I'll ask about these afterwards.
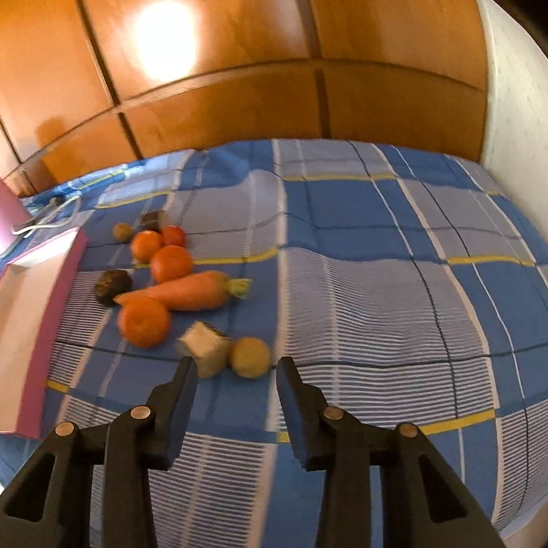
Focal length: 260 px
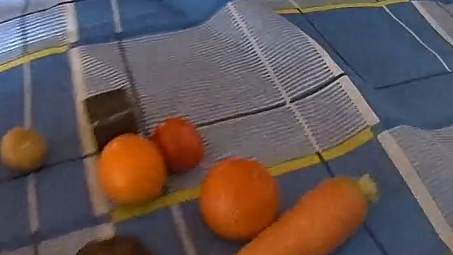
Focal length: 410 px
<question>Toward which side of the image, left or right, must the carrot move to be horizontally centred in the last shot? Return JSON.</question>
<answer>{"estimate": "left"}</answer>
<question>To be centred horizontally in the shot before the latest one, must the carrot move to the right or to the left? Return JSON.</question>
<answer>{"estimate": "right"}</answer>
